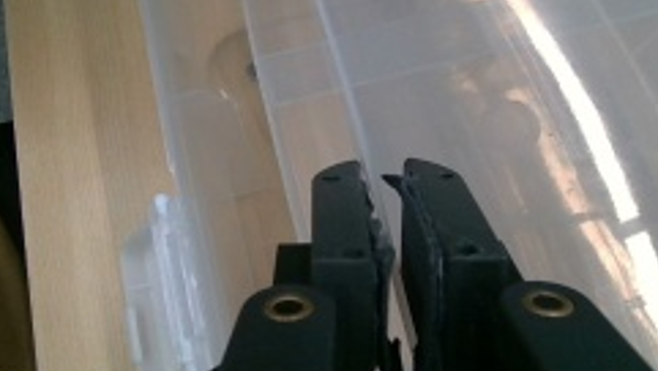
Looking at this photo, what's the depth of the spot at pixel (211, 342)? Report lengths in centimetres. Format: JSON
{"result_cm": 16.9}
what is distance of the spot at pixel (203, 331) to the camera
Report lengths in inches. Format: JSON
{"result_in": 6.7}
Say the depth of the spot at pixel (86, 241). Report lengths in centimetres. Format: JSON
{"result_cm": 28.3}
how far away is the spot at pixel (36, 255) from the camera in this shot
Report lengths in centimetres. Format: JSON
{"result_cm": 28.1}
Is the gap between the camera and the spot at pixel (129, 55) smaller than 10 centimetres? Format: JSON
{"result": false}
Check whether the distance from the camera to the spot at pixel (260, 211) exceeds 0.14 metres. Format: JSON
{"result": true}
